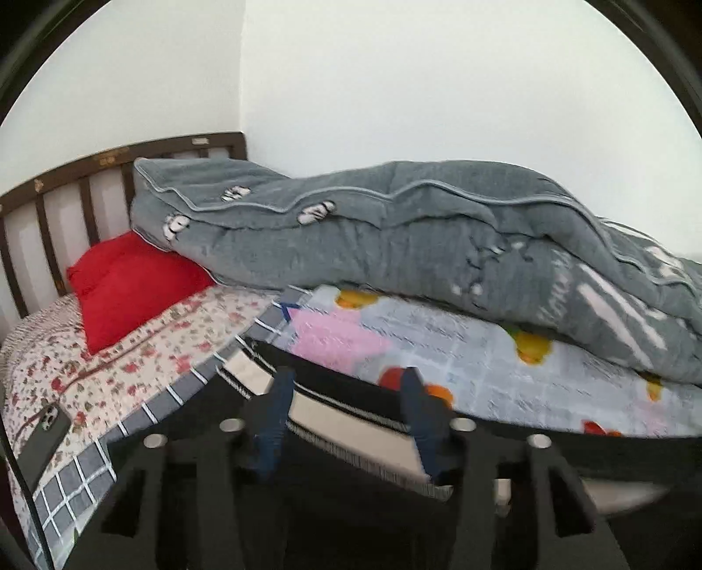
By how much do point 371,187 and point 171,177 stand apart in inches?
16.91

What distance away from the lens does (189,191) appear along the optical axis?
1.466ft

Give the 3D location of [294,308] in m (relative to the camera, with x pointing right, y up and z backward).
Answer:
(-0.072, -0.006, -0.370)

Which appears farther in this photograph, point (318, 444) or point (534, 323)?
point (534, 323)

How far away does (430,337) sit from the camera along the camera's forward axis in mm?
312

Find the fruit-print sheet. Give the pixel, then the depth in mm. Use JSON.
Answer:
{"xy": [483, 351], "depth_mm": 286}

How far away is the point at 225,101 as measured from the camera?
2.128 feet

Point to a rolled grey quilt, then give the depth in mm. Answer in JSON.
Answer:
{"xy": [417, 246], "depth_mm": 362}

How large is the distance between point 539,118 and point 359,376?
2.012ft

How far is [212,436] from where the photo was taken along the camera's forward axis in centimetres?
6.7

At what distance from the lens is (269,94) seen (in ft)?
2.104

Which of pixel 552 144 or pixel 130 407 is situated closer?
pixel 130 407

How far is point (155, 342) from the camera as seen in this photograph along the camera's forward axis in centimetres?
32.6

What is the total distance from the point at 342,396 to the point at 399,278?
19.8cm

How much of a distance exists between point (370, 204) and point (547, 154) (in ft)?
1.367

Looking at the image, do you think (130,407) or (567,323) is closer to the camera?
(130,407)

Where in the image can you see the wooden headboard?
(72,174)

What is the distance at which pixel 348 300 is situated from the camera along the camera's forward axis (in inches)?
14.53

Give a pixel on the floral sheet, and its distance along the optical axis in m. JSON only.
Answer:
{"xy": [132, 364], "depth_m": 0.281}

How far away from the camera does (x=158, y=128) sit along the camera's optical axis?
0.495 meters

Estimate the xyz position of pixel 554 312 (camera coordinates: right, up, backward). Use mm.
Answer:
(245, -9, -251)

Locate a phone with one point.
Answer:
[44, 443]

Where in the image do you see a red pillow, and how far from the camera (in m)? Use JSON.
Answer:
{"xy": [132, 285], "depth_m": 0.386}
